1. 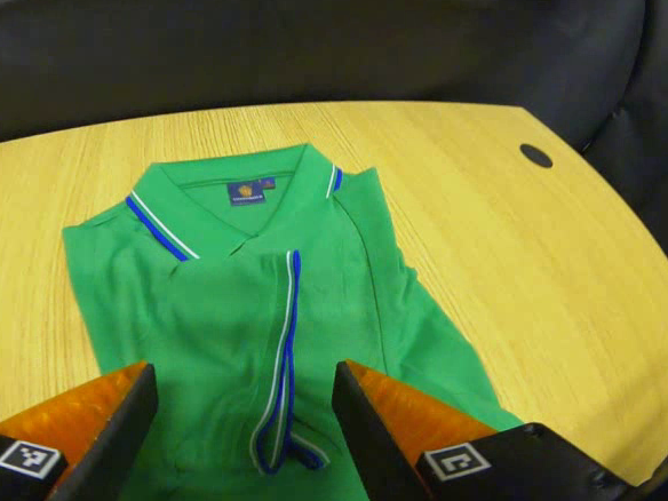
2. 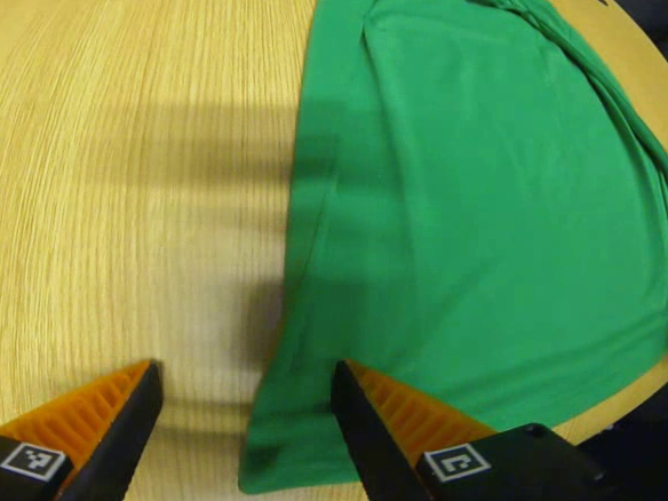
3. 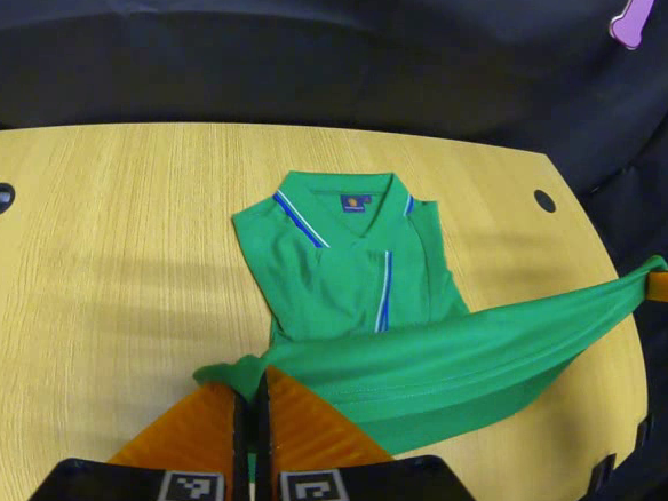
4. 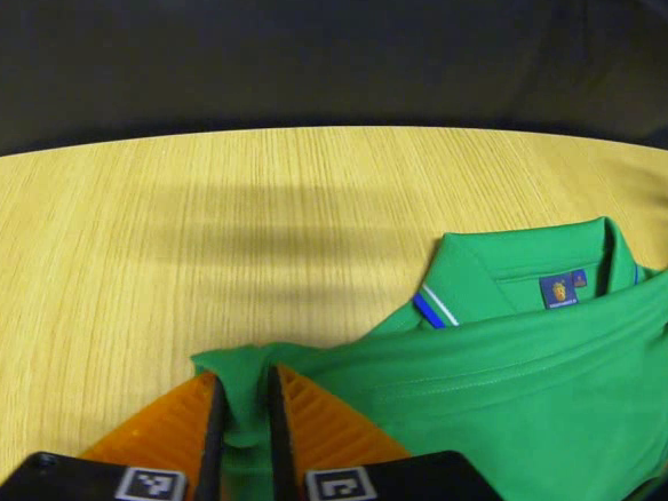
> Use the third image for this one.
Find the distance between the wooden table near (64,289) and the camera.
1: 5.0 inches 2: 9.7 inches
2
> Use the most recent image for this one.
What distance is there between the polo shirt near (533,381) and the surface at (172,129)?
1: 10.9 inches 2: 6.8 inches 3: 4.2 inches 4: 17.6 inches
1
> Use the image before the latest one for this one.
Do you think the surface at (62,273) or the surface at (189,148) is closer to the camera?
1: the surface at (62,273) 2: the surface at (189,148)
1
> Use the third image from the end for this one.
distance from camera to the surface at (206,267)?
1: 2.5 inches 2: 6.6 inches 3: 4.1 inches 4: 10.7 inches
2
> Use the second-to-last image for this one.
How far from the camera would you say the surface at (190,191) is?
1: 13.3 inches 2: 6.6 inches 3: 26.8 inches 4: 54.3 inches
1
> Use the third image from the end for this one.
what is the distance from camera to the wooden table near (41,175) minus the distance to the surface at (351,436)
0.9 inches
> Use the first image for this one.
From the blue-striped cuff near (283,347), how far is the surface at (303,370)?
0.7 inches
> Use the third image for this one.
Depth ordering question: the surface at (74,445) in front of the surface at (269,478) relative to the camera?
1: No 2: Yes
1
